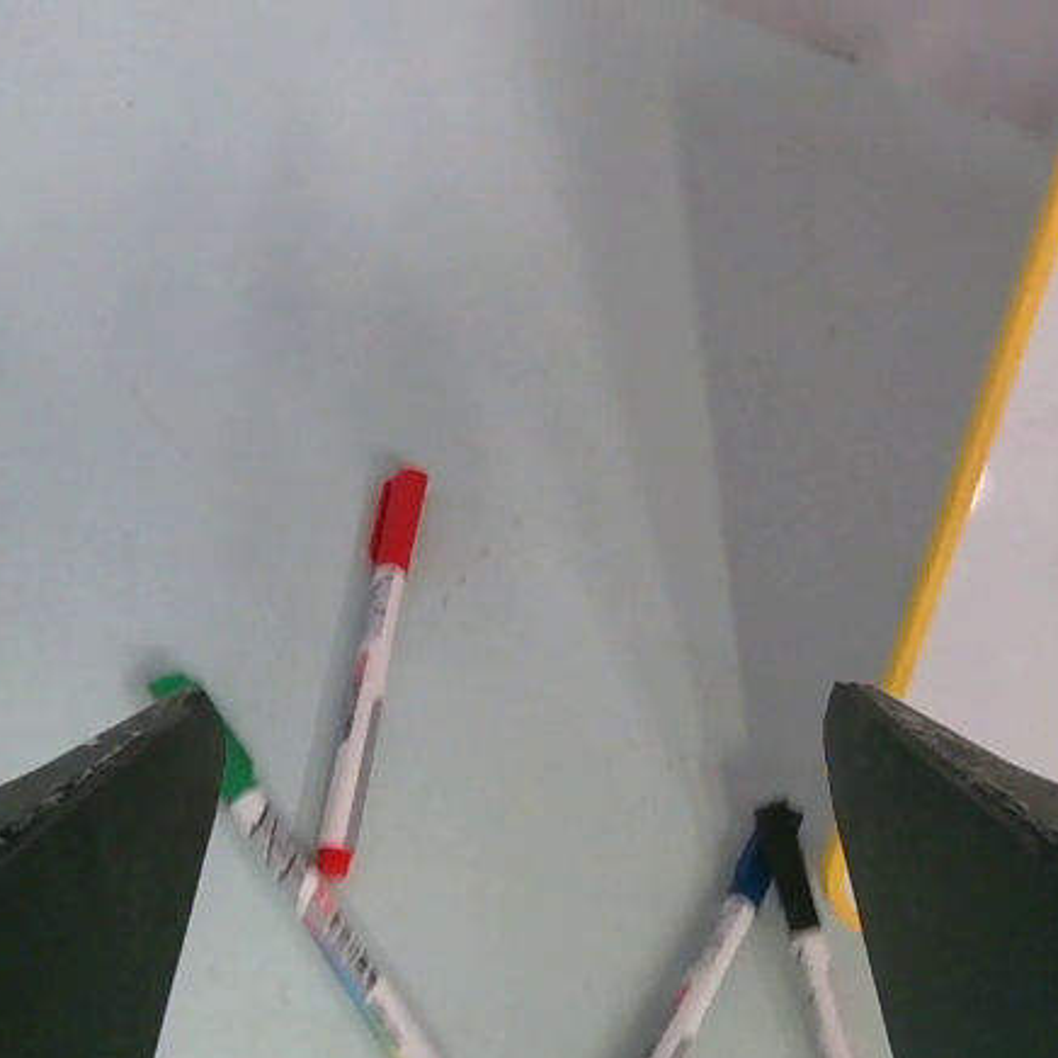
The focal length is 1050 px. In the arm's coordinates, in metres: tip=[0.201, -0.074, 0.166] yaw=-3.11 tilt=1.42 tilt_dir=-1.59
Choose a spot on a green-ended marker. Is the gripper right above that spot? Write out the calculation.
Green-ended marker: at (384, 1008)
Where the gripper would land: (330, 947)
Error right in the picture ≈ 0.016 m
Error up in the picture ≈ -0.014 m
Picture right, in the arm's axes = (cos(yaw), sin(yaw)) = (cos(-3.11), sin(-3.11)) = (-1.000, -0.032)
Picture up, in the arm's axes = (-sin(yaw), cos(yaw)) = (0.032, -1.000)
Move = error right × picture right + error up × picture up = 0.016 × (-1.000, -0.032) + (-0.014) × (0.032, -1.000) = (-0.016, 0.013) m
Target = tip + move = (0.201, -0.074) + (-0.016, 0.013) = (0.185, -0.061) m
Distance to move = √((-0.016)² + 0.013²) = 0.021 m
Lined up (within 0.02 m)? 0.021 ≥ 0.02, so no
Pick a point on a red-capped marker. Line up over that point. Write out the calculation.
Red-capped marker: at (399, 510)
Where the gripper would land: (330, 947)
Error right in the picture ≈ 0.009 m
Error up in the picture ≈ 0.142 m
Picture right, in the arm's axes = (cos(yaw), sin(yaw)) = (cos(-3.11), sin(-3.11)) = (-1.000, -0.032)
Picture up, in the arm's axes = (-sin(yaw), cos(yaw)) = (0.032, -1.000)
Move = error right × picture right + error up × picture up = 0.009 × (-1.000, -0.032) + 0.142 × (0.032, -1.000) = (-0.004, -0.142) m
Target = tip + move = (0.201, -0.074) + (-0.004, -0.142) = (0.197, -0.216) m
Distance to move = √((-0.004)² + (-0.142)²) = 0.142 m
Lined up before moving (within 0.02 m)? 0.142 ≥ 0.02, so no
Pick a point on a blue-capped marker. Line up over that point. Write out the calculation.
Blue-capped marker: at (714, 959)
Where the gripper would land: (330, 947)
Error right in the picture ≈ 0.118 m
Error up in the picture ≈ 0.005 m
Picture right, in the arm's axes = (cos(yaw), sin(yaw)) = (cos(-3.11), sin(-3.11)) = (-1.000, -0.032)
Picture up, in the arm's axes = (-sin(yaw), cos(yaw)) = (0.032, -1.000)
Move = error right × picture right + error up × picture up = 0.118 × (-1.000, -0.032) + 0.005 × (0.032, -1.000) = (-0.118, -0.009) m
Target = tip + move = (0.201, -0.074) + (-0.118, -0.009) = (0.083, -0.083) m
Distance to move = √((-0.118)² + (-0.009)²) = 0.118 m
Lined up before moving (within 0.02 m)? 0.118 ≥ 0.02, so no
